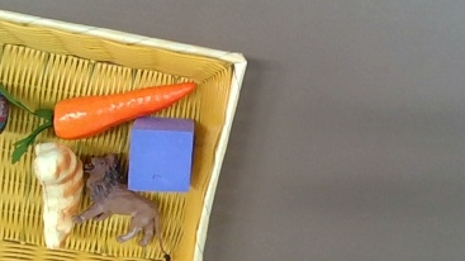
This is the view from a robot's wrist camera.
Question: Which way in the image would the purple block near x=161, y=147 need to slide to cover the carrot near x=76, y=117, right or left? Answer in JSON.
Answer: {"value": "left"}

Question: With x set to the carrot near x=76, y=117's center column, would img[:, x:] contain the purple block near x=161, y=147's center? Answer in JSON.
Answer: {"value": "yes"}

